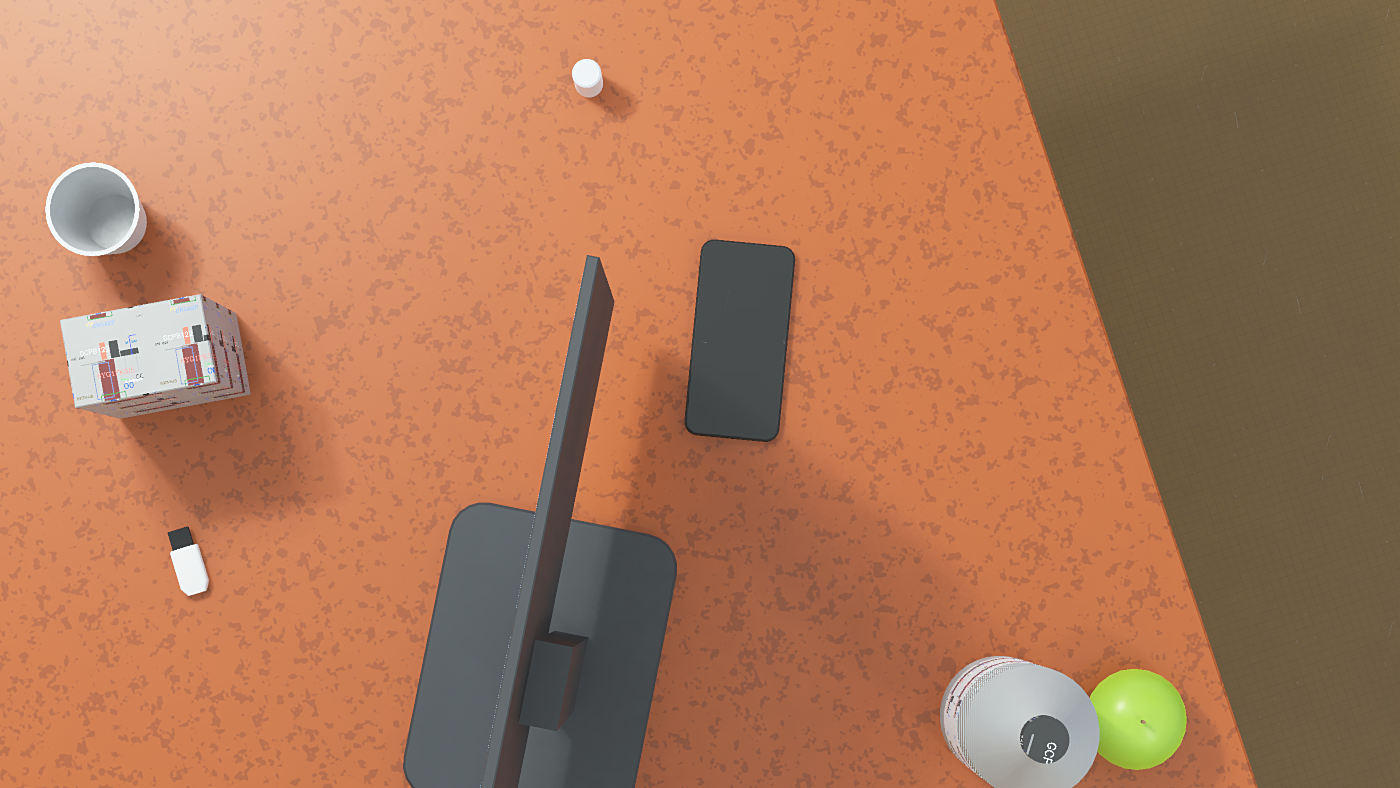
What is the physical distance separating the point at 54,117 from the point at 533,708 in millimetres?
628

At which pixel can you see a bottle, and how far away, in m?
[1019, 724], 2.030 m

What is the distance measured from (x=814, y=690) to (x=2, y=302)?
2.177 ft

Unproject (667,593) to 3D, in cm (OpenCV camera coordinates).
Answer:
(-2.4, 14.6, 230.8)

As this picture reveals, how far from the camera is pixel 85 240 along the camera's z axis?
2.31 meters

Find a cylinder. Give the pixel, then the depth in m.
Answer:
[587, 78], 2.287 m

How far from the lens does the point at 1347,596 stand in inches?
126.11

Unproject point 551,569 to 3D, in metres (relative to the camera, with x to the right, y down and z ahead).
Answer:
(-0.099, 0.117, 2.100)

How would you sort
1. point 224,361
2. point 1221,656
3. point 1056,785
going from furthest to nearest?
point 1221,656 → point 224,361 → point 1056,785

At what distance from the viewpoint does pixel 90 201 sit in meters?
2.32

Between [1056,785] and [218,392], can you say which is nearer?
[1056,785]

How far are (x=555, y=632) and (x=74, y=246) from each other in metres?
0.44

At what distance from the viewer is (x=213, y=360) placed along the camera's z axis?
2166 millimetres

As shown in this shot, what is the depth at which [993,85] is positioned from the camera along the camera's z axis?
233.8 cm

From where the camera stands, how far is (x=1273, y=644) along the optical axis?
10.501 ft

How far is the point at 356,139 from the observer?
233.6 centimetres

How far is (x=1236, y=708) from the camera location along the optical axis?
3197 mm

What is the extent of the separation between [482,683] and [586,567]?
114 millimetres
